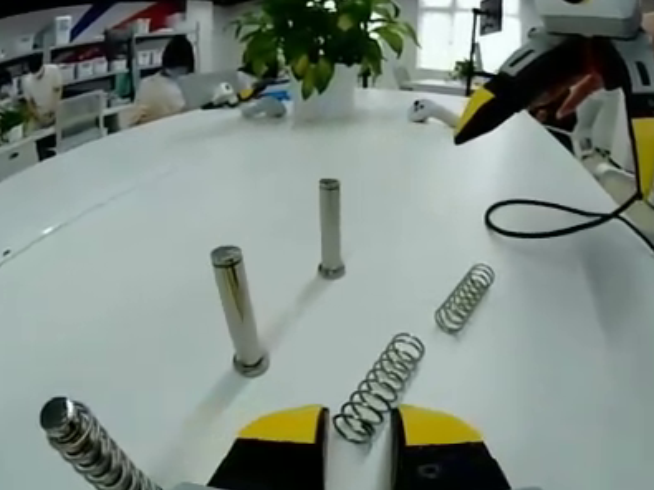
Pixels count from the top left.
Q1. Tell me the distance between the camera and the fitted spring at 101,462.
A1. I'd estimate 6 centimeters.

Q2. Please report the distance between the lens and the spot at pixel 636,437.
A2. Approximately 9 centimeters.

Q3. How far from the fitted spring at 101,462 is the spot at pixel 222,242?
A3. Somewhere around 20 centimeters.

